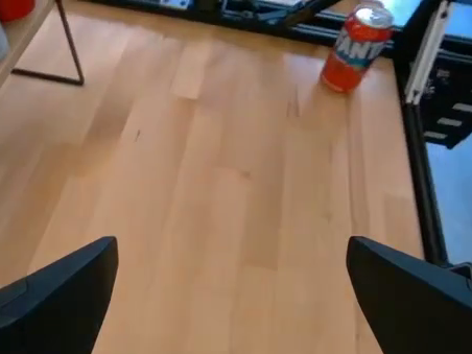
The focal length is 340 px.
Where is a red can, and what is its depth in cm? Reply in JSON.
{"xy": [364, 36], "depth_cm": 46.1}
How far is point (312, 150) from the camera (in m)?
0.495
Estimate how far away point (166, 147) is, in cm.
47.7
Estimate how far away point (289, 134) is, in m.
0.507
